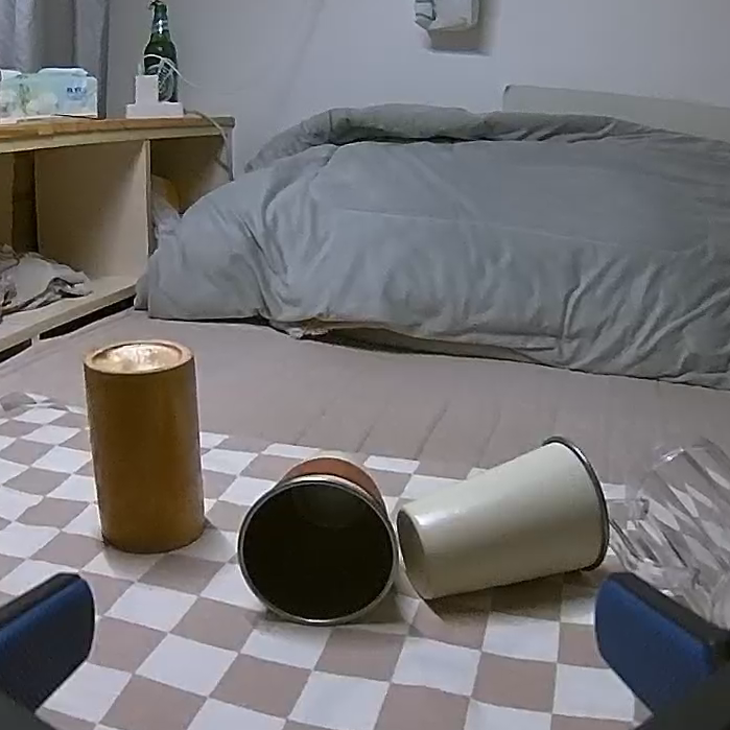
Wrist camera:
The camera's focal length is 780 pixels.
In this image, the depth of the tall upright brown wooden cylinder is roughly 46.0 cm.
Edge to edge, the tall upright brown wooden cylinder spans 6.9 cm.
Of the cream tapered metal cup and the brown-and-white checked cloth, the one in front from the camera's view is the brown-and-white checked cloth.
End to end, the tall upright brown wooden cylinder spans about 13.4 cm.
